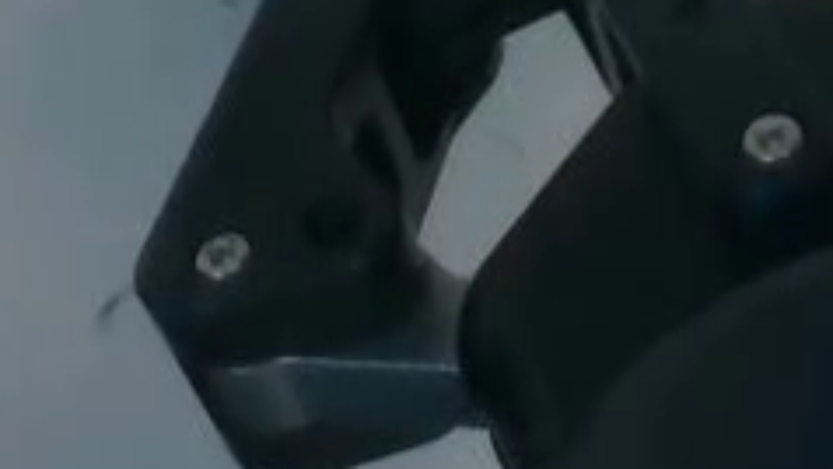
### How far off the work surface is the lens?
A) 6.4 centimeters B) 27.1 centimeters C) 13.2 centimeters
B)

